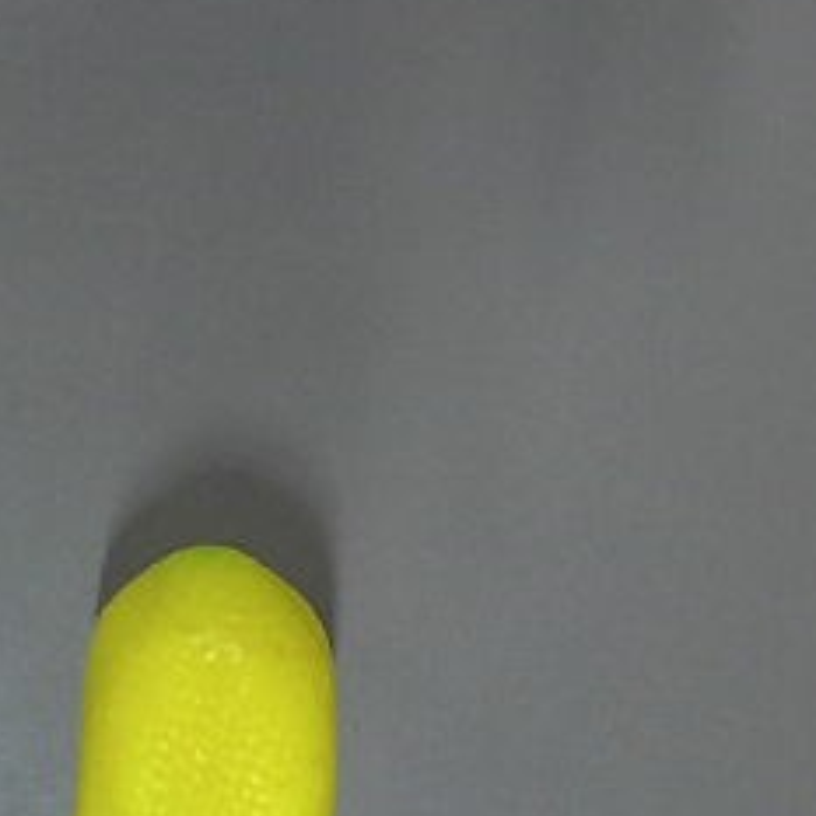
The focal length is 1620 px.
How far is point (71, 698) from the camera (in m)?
0.35
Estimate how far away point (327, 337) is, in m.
0.35
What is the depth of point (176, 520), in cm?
35.0
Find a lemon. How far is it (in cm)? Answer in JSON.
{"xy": [208, 733], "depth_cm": 30.9}
